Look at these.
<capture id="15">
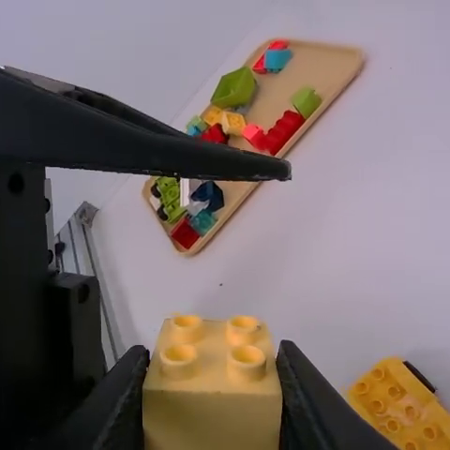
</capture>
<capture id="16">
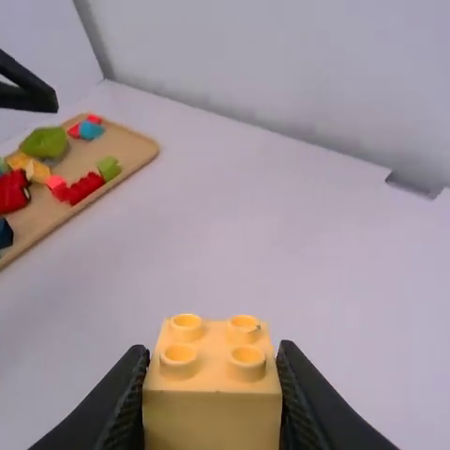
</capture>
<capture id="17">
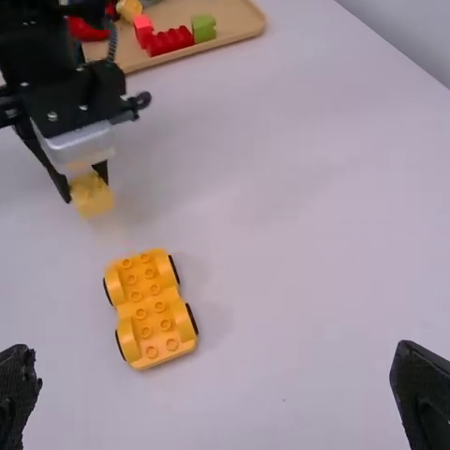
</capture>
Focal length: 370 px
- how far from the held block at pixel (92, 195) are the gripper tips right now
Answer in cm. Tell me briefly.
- approx 25.4 centimeters
